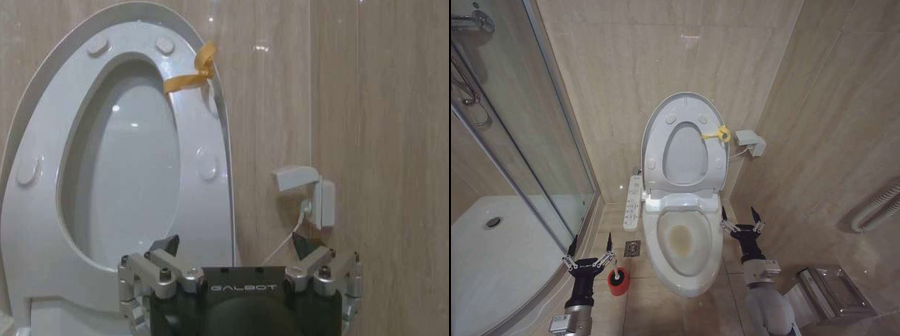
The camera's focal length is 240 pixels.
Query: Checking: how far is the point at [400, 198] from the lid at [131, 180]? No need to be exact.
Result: 50 cm.
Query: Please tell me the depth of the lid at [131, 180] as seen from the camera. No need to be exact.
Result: 46 cm.
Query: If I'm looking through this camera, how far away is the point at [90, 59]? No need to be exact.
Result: 46 cm.
